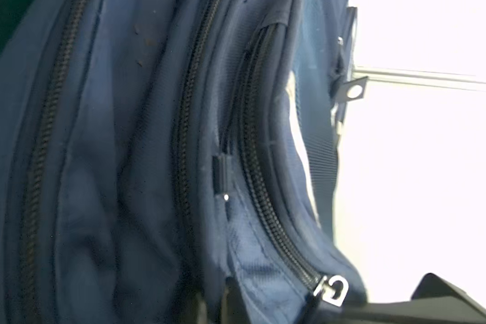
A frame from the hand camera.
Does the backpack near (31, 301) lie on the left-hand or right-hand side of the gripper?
left
